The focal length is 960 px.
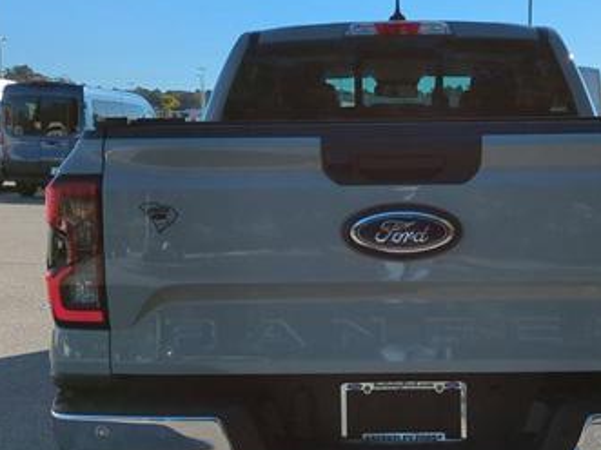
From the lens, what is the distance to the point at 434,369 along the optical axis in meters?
2.90

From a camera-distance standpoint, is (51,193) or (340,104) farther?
(340,104)

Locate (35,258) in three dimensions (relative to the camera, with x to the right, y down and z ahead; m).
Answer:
(-3.25, 0.42, 12.23)

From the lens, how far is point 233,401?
9.71 ft

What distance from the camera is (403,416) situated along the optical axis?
2968 millimetres

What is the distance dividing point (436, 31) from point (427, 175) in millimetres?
2181

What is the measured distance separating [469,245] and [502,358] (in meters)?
0.36

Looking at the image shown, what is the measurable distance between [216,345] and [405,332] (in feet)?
1.89

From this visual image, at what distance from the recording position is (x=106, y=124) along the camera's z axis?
3.10 m

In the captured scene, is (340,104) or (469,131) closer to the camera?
(469,131)

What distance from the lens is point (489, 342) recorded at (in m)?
2.88

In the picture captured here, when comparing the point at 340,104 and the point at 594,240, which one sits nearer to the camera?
the point at 594,240

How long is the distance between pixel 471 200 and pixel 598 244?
399 millimetres

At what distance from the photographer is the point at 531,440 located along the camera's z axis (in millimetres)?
2926

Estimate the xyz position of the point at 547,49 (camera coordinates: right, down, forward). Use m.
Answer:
(1.29, -0.91, 4.97)

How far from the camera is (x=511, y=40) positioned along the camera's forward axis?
16.3ft

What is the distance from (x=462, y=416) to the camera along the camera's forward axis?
294 centimetres

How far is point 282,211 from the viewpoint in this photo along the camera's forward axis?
9.49ft

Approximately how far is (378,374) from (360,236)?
0.43 m

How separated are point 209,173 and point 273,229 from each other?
25cm

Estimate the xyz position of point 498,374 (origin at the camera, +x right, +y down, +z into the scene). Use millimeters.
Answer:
(608, 460, 2906)
